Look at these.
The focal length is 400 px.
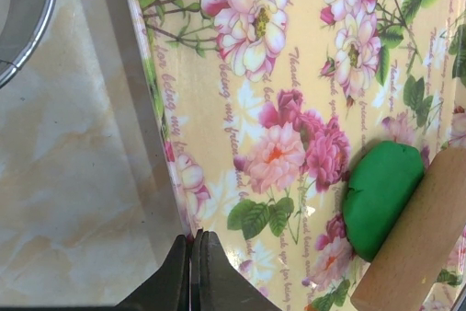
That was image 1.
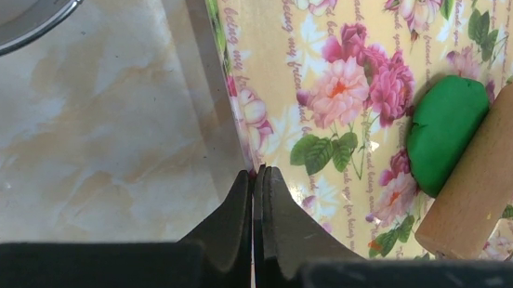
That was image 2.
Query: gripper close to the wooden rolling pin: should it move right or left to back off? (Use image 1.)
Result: Left.
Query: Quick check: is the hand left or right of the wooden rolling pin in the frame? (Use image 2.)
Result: Left.
